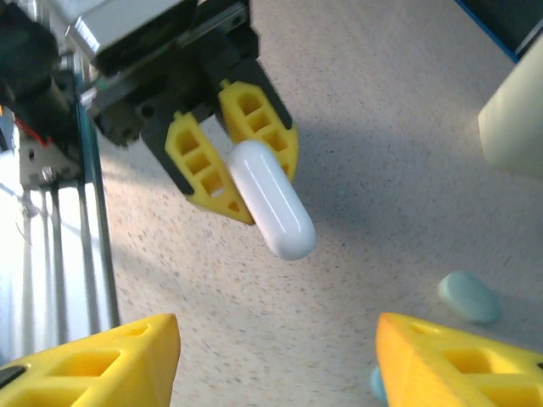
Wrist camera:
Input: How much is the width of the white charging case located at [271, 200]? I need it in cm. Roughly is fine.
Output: 2 cm.
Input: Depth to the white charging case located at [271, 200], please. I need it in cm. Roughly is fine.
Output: 14 cm.
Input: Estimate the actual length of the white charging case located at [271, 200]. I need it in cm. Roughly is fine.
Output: 6 cm.
